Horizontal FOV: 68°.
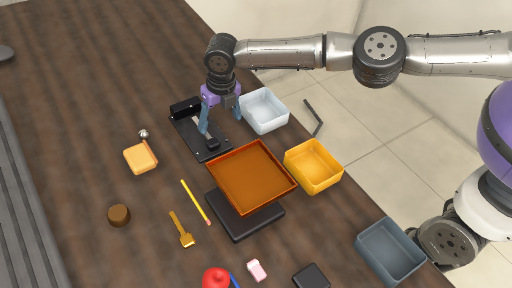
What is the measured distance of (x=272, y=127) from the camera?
3.378ft

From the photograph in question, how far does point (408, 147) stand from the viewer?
2.20 m

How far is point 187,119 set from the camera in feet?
3.38

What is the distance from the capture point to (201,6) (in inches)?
71.33

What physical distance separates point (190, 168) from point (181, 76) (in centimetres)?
34.2

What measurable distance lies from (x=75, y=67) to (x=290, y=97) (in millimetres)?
1456

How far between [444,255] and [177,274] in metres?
0.85

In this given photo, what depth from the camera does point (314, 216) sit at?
887mm

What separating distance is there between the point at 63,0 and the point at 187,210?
3.185 ft

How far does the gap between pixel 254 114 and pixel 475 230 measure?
699mm

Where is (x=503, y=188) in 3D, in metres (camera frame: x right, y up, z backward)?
(0.691, -0.124, -1.068)

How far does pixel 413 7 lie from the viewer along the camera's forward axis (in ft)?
7.24

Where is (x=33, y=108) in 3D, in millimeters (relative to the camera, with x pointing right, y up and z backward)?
(-596, 95, -1025)

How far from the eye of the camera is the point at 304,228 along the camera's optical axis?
0.86m

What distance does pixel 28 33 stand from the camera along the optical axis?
1.22 metres

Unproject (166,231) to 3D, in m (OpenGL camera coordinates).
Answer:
(-0.195, -0.191, -0.833)

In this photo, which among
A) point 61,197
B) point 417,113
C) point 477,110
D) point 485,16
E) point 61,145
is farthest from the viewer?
point 417,113

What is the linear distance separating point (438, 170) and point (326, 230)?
4.942 feet

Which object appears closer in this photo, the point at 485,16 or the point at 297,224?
the point at 297,224

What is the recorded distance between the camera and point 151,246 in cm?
80.9

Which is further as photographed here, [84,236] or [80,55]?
[80,55]

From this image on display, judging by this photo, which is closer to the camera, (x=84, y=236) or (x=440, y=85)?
(x=84, y=236)

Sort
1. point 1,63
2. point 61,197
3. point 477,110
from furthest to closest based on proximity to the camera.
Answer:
point 477,110 → point 1,63 → point 61,197
